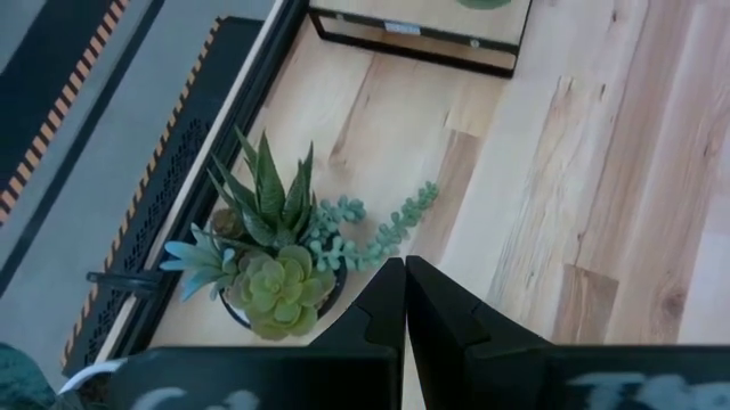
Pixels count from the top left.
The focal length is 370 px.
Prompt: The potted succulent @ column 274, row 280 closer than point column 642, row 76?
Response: yes

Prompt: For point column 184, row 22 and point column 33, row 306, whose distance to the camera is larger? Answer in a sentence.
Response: That's point column 184, row 22.

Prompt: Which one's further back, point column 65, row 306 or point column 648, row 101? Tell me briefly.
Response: Looks like point column 65, row 306.

